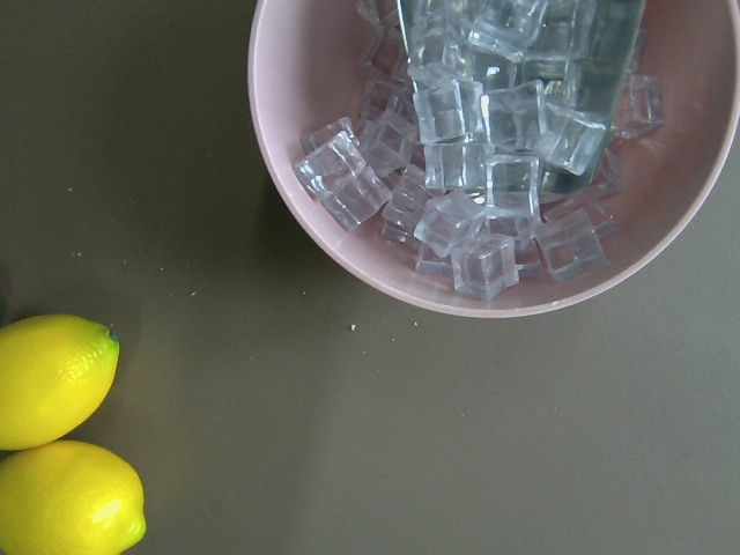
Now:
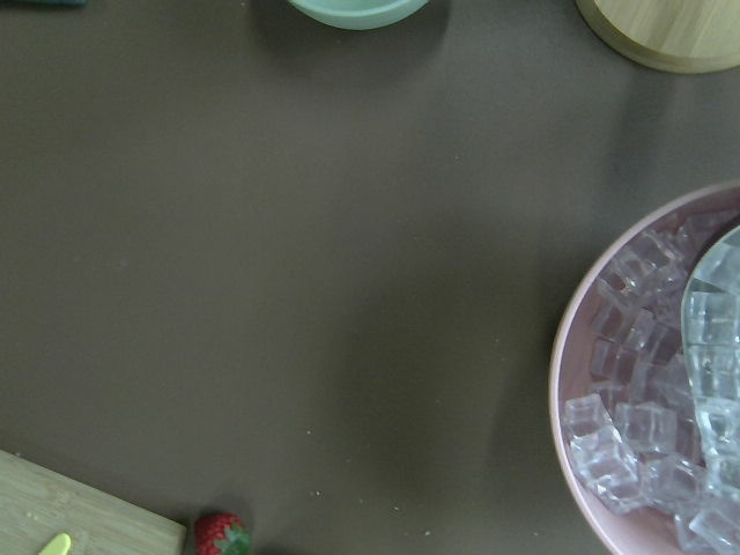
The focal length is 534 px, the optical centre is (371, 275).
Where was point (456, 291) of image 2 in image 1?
[229, 35]
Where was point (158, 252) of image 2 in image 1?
out of view
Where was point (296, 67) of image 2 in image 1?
out of view
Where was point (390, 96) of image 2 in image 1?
out of view
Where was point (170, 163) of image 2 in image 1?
out of view
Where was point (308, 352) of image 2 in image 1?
[69, 101]
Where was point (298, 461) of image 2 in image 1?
[59, 221]
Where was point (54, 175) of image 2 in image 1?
out of view
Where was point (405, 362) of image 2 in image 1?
[173, 112]
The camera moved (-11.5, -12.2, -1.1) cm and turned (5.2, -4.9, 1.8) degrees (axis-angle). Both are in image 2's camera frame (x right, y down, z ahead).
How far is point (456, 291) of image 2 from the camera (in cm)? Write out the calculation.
In image 1: (229, 35)
Lens distortion: small
Without the rotation = (229, 35) rotated by (-5.2, 4.9, -1.8) degrees = (275, 99)
Shift in y = 99 - 291 = -192 px
Pixels from centre = 99 - 275 = -176 px
Depth = (focal length * move down - pixels from centre * move ahead) / shift = (534 * (-12.2) - (-176) * (-1.1)) / (-192) = (-6514.8 - 193.6) / (-192) = -6708.4 / (-192) = 34.9 cm
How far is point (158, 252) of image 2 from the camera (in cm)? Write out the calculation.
In image 1: out of view, so can't triangulate
Depth by eye ≈ 37.3 cm
